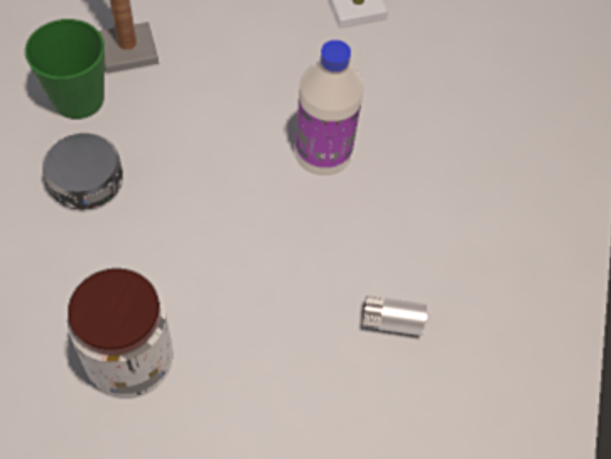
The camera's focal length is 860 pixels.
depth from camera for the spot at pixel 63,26 The depth is 0.972 meters.
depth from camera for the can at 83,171 The depth is 0.925 meters.
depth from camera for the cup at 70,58 The depth is 1.006 meters.
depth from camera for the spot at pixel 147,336 The depth is 0.749 meters.
